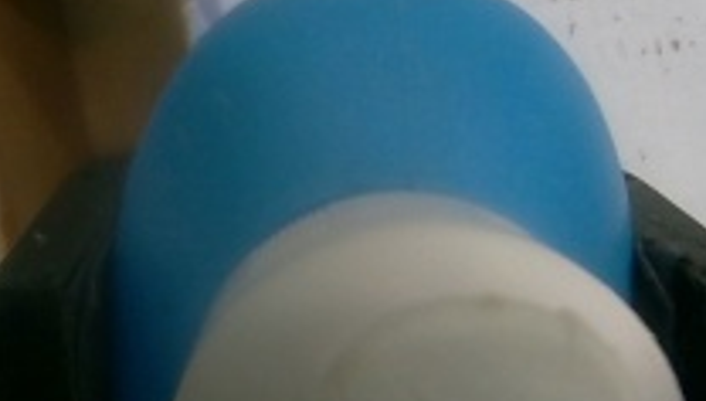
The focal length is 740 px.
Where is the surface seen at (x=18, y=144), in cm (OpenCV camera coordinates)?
(-15.1, -2.5, 31.7)

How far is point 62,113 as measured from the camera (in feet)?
1.247

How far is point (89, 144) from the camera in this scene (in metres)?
0.417

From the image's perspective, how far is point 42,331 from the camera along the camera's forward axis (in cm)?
7.0

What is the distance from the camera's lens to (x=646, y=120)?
46.4 cm

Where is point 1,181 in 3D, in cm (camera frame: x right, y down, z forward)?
(-14.8, -0.8, 29.5)

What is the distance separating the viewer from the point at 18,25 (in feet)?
1.111

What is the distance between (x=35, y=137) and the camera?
1.114 feet

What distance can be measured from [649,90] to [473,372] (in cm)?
44.7

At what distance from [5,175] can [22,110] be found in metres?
0.045

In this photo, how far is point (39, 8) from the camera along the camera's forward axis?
1.214 ft

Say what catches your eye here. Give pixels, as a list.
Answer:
- bottle [368,120]

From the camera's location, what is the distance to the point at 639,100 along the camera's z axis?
18.16 inches
